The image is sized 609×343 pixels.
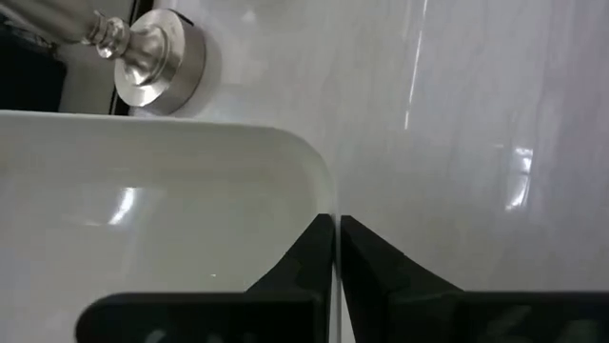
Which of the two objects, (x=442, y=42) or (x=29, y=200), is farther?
(x=442, y=42)

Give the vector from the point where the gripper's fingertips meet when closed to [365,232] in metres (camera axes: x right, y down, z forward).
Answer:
(0.007, -0.002, -0.019)

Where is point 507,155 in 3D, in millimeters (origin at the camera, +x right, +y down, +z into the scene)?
(150, -14, 228)

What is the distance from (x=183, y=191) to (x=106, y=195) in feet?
0.156

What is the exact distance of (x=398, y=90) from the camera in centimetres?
27.0

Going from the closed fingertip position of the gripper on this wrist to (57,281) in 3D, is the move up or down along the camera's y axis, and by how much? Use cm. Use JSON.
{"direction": "down", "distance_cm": 4.1}

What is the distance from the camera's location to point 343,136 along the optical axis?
0.288m

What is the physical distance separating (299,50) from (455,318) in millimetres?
319

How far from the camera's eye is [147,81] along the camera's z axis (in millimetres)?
361

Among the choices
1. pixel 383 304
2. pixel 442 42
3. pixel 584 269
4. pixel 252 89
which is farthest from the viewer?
pixel 252 89

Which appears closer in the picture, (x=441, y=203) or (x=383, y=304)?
(x=383, y=304)

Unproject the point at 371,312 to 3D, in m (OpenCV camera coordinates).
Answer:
(0.014, 0.031, 0.069)

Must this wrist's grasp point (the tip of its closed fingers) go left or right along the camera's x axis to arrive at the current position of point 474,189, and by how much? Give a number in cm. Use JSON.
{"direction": "right", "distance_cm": 11.8}

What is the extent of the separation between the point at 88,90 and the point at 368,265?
1.832 ft

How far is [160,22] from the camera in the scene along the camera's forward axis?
1.212 ft

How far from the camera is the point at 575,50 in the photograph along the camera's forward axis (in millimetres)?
217

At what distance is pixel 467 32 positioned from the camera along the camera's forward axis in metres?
0.250

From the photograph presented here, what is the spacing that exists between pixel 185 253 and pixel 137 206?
0.039 m

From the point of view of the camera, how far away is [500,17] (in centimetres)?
24.0

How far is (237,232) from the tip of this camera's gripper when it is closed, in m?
0.072

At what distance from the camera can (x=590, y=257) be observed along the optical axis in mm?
202

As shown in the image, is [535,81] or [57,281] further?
[535,81]

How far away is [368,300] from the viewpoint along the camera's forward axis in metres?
0.070

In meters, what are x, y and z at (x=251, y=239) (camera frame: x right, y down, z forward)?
(-0.029, 0.034, 0.161)

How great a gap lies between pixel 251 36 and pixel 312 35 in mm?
79

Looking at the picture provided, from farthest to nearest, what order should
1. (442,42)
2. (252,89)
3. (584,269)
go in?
(252,89), (442,42), (584,269)
